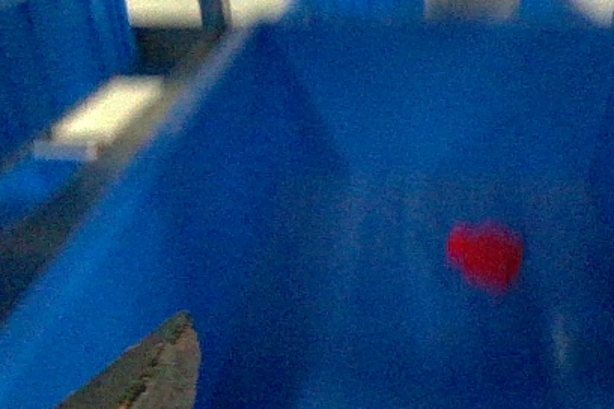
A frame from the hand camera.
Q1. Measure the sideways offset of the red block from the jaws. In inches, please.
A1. 2.5 in right

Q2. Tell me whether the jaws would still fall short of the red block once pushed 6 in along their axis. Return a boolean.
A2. True

